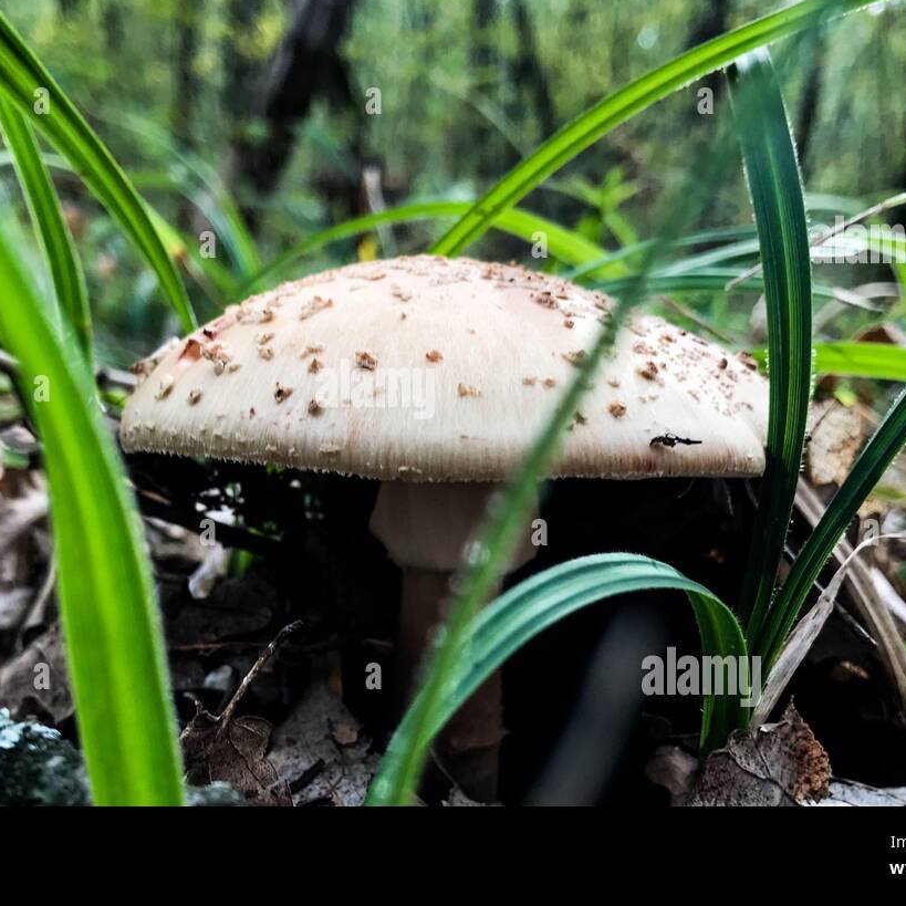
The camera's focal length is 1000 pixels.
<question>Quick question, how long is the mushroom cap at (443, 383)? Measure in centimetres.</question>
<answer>Somewhere around 9.8 centimetres.</answer>
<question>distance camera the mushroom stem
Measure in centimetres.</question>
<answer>The mushroom stem sits about 19.7 centimetres away.</answer>
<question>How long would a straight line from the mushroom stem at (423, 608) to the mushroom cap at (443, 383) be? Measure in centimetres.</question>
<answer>approx 6.2 centimetres</answer>
